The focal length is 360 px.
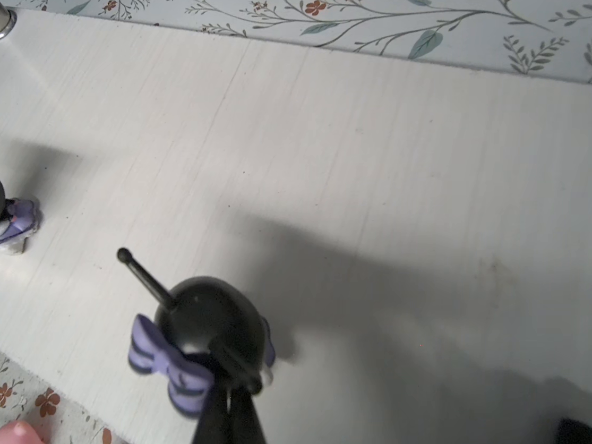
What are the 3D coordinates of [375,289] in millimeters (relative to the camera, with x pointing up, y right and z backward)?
(-25, 29, -152)

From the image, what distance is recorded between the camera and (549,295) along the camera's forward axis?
148 millimetres

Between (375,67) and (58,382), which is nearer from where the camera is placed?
(58,382)

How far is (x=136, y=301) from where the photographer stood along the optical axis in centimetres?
15.8

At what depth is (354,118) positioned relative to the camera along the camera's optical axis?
179 mm

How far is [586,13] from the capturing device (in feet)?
0.867

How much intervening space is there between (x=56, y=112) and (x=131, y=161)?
7.2cm

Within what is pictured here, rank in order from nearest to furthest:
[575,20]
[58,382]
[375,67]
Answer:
[58,382], [375,67], [575,20]

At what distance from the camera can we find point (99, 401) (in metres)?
0.145

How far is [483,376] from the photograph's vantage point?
140 millimetres

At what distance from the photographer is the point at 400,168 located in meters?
0.168

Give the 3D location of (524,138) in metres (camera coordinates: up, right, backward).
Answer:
(0.033, 0.092, -0.168)

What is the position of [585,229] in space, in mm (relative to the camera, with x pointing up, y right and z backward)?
(-2, 103, -154)

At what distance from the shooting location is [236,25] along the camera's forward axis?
295 mm

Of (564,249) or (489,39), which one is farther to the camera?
(489,39)

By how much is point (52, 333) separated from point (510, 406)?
0.612 feet

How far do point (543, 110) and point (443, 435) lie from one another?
129 millimetres

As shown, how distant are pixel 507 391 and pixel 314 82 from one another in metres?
0.144

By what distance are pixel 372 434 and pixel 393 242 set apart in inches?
2.62

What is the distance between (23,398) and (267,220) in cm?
20.0

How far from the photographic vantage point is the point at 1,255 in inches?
6.75

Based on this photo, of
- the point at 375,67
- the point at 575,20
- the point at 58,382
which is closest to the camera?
the point at 58,382
